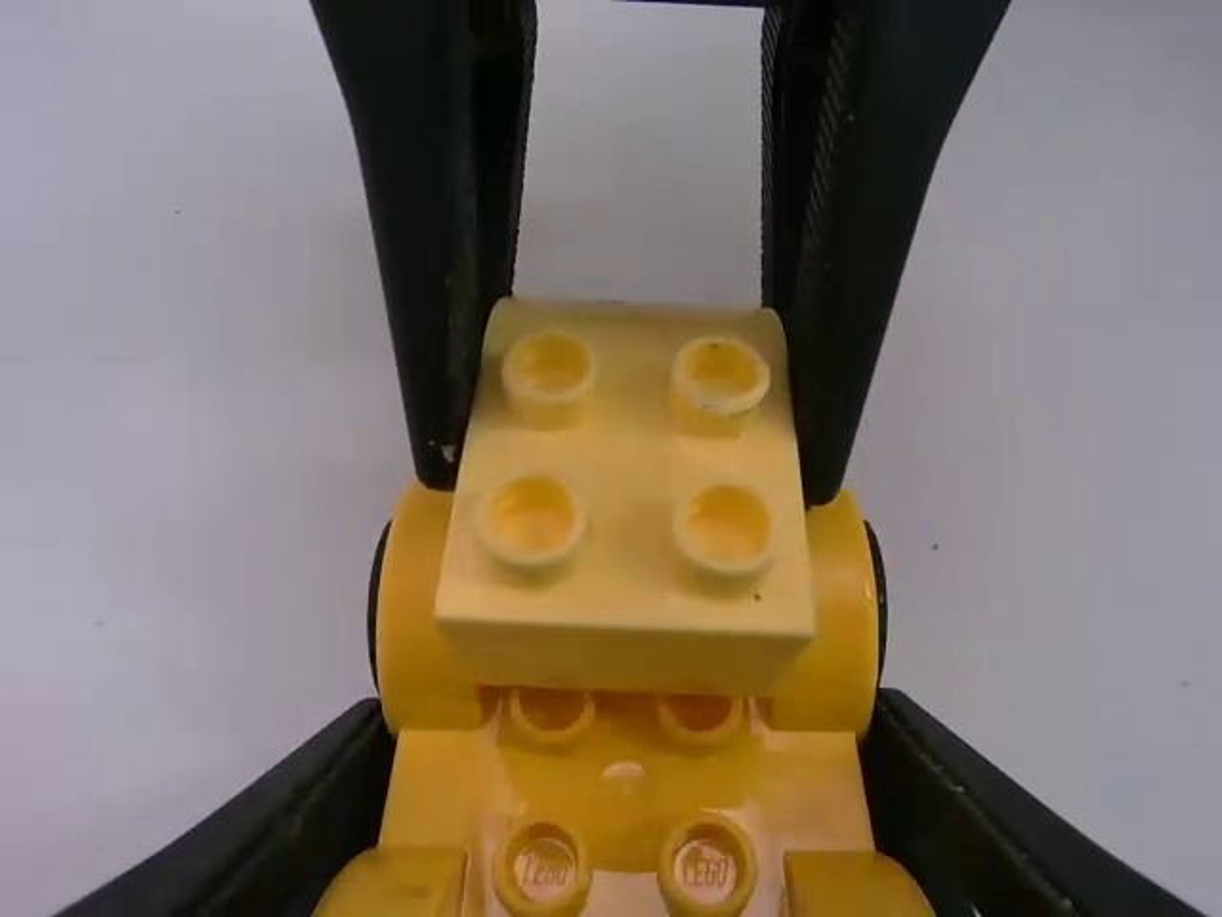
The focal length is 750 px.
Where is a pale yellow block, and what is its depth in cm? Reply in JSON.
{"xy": [621, 505], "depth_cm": 7.0}
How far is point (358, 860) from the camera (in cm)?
7.1
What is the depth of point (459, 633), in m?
0.07
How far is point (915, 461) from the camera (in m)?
0.13
